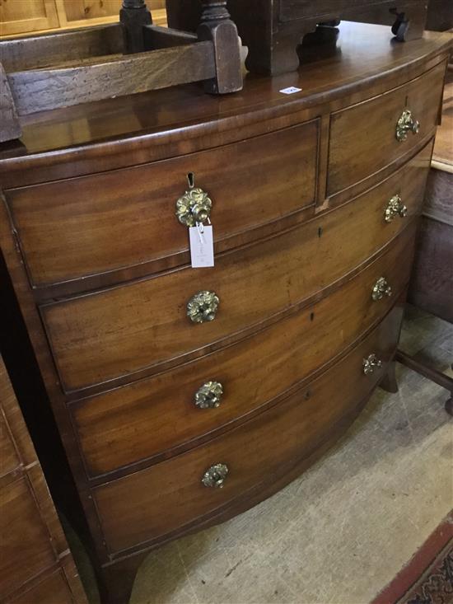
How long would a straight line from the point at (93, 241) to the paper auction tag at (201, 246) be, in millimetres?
about 210 millimetres
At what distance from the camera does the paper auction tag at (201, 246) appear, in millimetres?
about 1547 millimetres
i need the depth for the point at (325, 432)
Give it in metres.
about 2.200 metres
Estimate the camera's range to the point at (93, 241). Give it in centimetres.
about 144.9 centimetres
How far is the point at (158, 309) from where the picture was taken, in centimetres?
about 158.2 centimetres
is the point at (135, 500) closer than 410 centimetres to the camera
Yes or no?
yes
